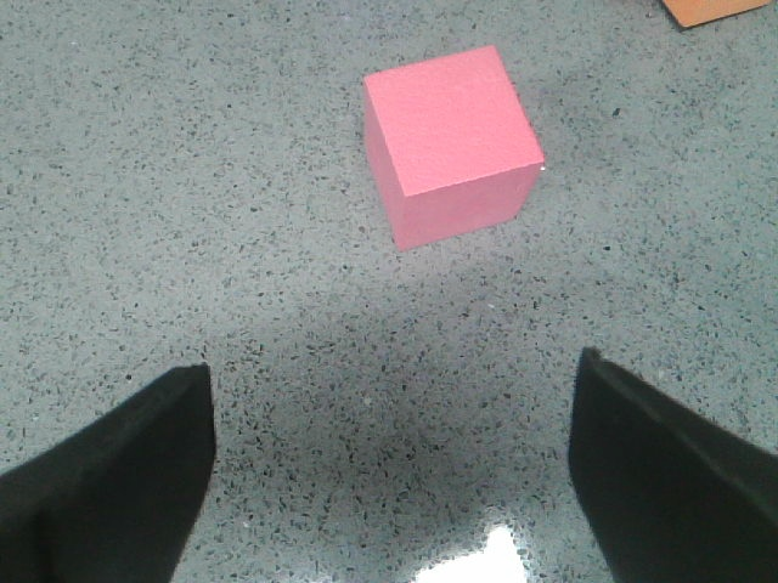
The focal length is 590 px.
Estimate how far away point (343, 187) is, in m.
0.295
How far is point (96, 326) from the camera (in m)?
0.268
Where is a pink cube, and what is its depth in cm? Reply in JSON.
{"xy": [455, 154], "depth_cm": 23.8}
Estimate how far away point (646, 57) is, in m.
0.326
